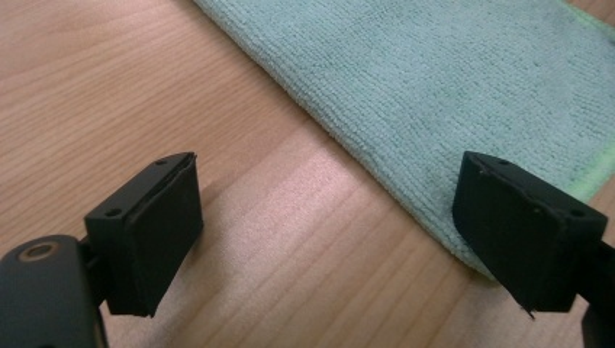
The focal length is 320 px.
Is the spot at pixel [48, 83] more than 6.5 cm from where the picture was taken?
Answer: Yep
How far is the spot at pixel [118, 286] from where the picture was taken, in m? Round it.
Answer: Around 0.06 m
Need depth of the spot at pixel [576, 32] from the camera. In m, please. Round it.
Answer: Around 0.13 m
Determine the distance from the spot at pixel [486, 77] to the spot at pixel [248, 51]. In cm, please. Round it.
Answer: Around 9 cm
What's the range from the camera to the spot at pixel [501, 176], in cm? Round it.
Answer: Around 8 cm
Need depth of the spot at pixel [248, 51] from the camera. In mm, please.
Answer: Around 126 mm
